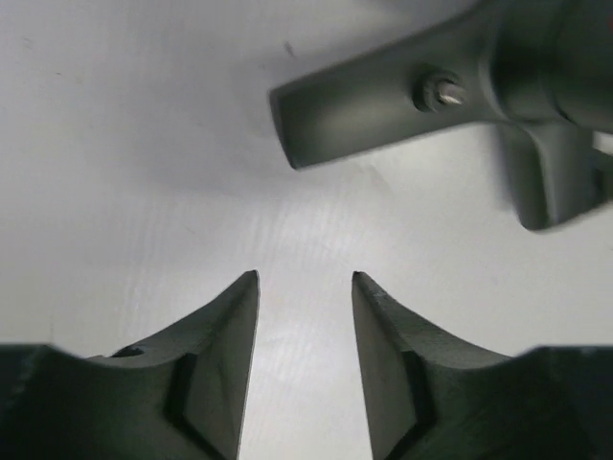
A straight line from the shiny metal screw at pixel (443, 93) to the fitting at pixel (383, 105) would be 2.0 cm long.
A straight line from the bench at pixel (144, 144) to the spot at (434, 177) would be 13.8 cm long.
A straight line from the spot at (227, 51) to the spot at (416, 387) would be 14.4 cm long.
A straight line from the spot at (83, 103) to the spot at (122, 68) would be 2.2 cm long.
A straight line from the spot at (391, 234) to the spot at (109, 332) would be 16.5 cm long.
From the viewpoint of this photo, the spot at (83, 103) is 15.5 cm away.
The fitting at pixel (383, 105) lies at roughly 13.1 cm from the camera.
